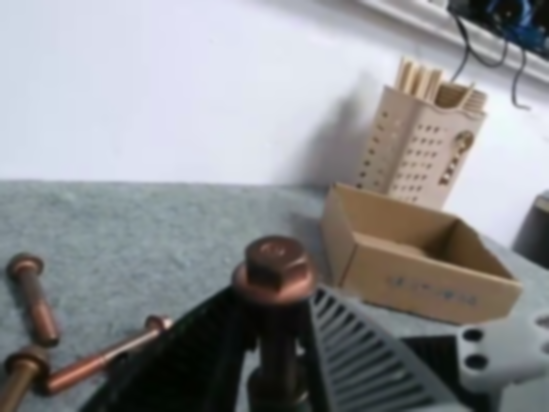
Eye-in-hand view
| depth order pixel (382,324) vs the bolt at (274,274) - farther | Pixel (382,324). |
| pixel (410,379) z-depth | 8.1 cm. |
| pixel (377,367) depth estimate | 8.5 cm. |
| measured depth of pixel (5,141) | 41.3 cm. |
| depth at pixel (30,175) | 43.5 cm. |
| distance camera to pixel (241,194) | 54.4 cm. |
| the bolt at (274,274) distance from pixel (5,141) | 38.4 cm. |
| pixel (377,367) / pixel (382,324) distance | 29.7 cm. |
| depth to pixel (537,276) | 55.0 cm. |
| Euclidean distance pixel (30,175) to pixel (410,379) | 43.3 cm. |
